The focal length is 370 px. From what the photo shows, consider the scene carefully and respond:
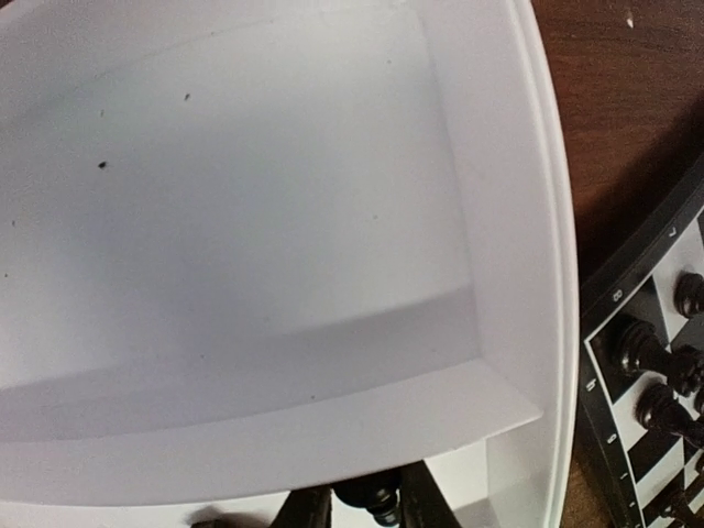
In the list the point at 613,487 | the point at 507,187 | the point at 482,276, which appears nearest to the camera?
the point at 507,187

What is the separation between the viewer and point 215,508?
100mm

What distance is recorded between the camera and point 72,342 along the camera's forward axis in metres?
0.083

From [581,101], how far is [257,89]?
0.094 metres

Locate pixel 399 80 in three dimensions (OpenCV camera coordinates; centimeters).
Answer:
(0.9, -4.7, 8.2)

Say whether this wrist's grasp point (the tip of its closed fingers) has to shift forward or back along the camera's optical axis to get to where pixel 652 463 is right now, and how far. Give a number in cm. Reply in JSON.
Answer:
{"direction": "forward", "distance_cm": 1.9}

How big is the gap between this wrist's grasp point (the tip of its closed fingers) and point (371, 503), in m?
0.015

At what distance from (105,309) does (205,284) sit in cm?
3.1

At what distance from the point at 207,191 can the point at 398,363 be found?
65 mm

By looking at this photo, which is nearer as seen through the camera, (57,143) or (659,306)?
(57,143)

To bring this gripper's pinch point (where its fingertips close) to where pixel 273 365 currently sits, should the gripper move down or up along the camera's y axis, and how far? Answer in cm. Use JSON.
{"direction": "up", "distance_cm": 2.9}

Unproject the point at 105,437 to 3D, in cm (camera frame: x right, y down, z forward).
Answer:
(-8.0, 5.1, 8.9)

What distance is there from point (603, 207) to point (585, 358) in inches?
1.90

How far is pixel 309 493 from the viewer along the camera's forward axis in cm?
6.9

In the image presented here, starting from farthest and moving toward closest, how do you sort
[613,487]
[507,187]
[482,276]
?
[613,487] → [482,276] → [507,187]

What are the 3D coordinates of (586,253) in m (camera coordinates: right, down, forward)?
(0.070, -0.007, 0.101)

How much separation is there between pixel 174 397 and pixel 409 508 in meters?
0.068

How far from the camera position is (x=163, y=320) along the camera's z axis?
0.086m

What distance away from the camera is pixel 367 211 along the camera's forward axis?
8.8 centimetres

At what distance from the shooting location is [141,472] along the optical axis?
73 millimetres

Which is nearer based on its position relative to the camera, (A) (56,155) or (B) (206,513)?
(A) (56,155)

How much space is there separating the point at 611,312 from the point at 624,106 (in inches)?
2.77

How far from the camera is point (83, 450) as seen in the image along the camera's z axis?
83 millimetres

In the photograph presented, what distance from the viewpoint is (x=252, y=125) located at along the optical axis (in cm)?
7.9

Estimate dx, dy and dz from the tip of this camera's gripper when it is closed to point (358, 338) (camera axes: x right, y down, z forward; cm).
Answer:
(-0.2, -3.7, 0.1)

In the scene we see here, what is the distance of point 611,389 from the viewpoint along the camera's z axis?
0.316 feet
